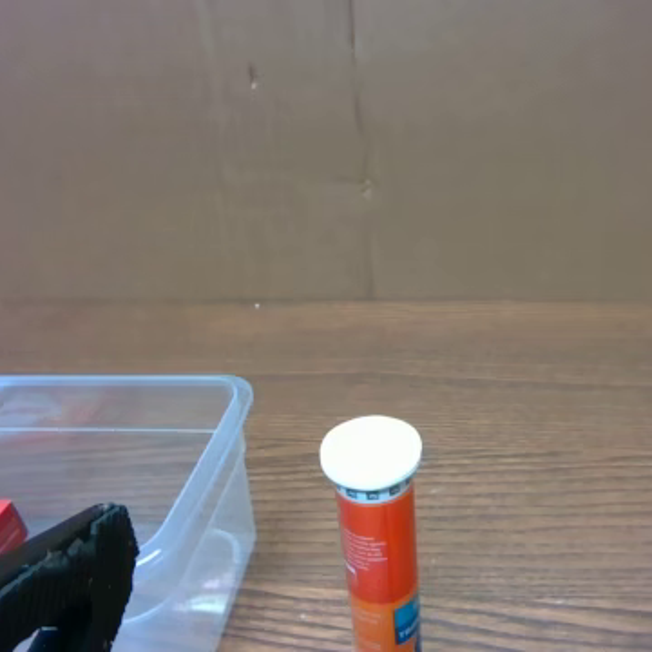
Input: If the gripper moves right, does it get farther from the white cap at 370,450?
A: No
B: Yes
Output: B
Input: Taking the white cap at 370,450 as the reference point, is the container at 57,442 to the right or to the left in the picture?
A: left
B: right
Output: A
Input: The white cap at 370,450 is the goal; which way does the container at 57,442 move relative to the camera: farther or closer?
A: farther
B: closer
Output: B
